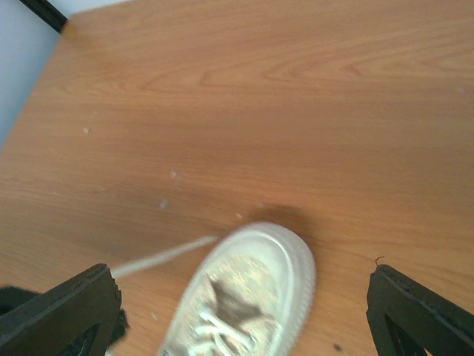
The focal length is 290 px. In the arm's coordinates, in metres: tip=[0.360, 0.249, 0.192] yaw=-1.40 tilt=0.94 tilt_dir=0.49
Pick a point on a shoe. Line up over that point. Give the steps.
Shoe: pixel (247, 298)
Spot straight below the gripper: (322, 298)
Error right in the image ≈ -0.053 m
Error up in the image ≈ -0.002 m
Image right, in the arm's axes = (cos(yaw), sin(yaw)) = (cos(-1.40), sin(-1.40)) = (0.170, -0.985)
Image up, in the arm's axes = (-sin(yaw), cos(yaw)) = (0.985, 0.170)
Move = error right × image right + error up × image up = -0.053 × (0.170, -0.985) + (-0.002) × (0.985, 0.170) = (-0.011, 0.052) m
New position = tip + move = (0.360, 0.249) + (-0.011, 0.052) = (0.349, 0.301) m
Length of the move = √((-0.011)² + 0.052²) = 0.053 m
Lined up before the move (within 0.02 m)? 0.053 ≥ 0.02, so no
